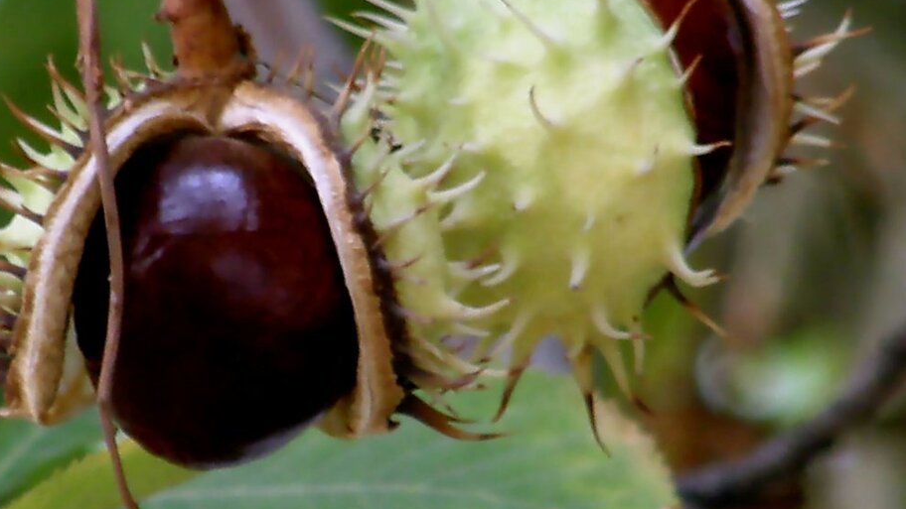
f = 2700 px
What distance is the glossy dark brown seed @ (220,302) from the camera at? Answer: Estimated at 24.0cm.
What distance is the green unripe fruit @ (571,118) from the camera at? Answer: Estimated at 24.2cm.
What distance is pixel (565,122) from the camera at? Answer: Estimated at 24.2cm.
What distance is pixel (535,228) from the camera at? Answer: Estimated at 24.5cm.
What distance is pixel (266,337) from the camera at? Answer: Estimated at 24.0cm.
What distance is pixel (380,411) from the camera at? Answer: Estimated at 24.6cm.
